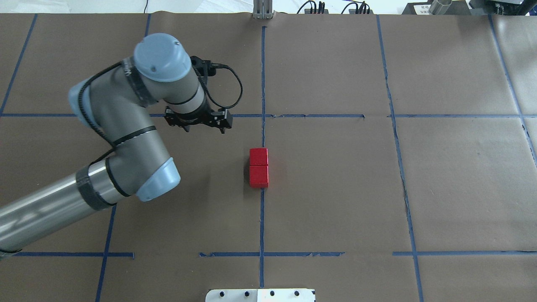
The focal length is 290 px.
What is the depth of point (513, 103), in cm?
92.3
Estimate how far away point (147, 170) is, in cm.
46.9
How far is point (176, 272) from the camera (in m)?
0.738
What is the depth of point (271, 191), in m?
0.818
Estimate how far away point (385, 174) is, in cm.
83.4
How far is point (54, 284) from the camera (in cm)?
72.8
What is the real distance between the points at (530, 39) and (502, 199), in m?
0.606
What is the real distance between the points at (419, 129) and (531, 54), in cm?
50.6
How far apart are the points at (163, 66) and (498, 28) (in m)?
1.165
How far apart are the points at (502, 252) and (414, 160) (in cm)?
31.6
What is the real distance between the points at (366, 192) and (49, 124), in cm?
95.8
